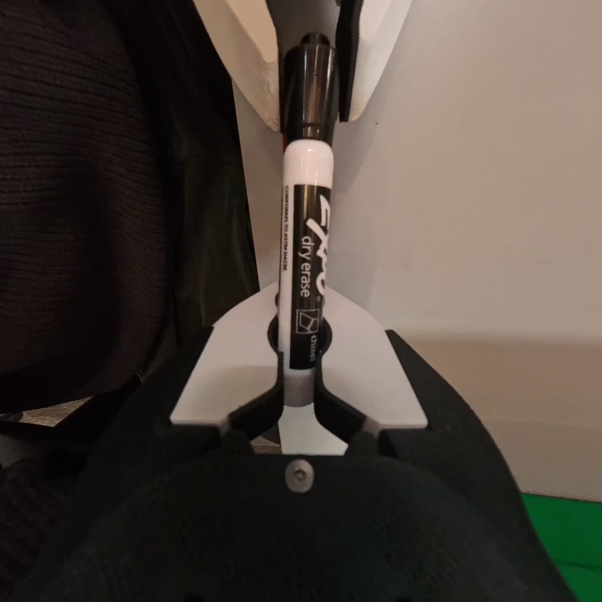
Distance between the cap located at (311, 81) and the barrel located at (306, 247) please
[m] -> 0.046
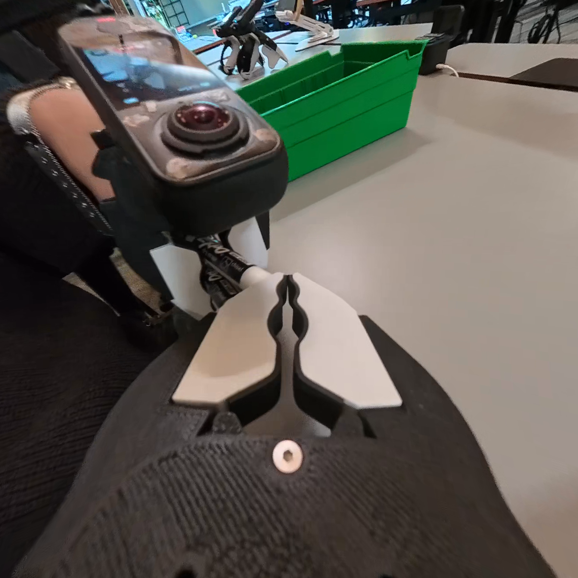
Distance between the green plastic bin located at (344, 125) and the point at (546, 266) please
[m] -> 0.305
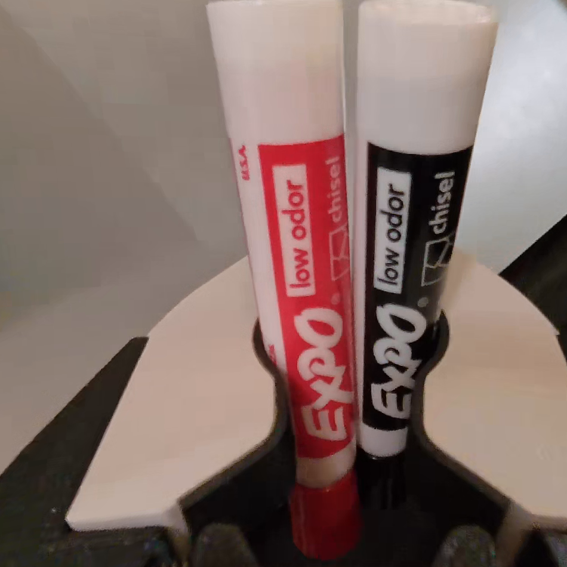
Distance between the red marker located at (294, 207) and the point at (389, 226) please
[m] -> 0.015
